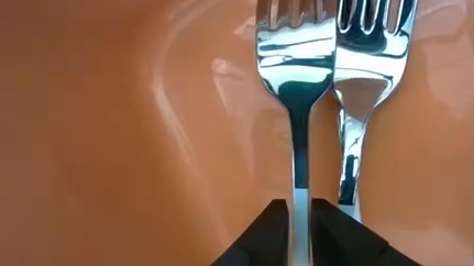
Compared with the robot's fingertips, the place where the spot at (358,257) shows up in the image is lower.
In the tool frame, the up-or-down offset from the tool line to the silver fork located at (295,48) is 4.7 cm up.
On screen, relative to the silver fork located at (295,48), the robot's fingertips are lower.
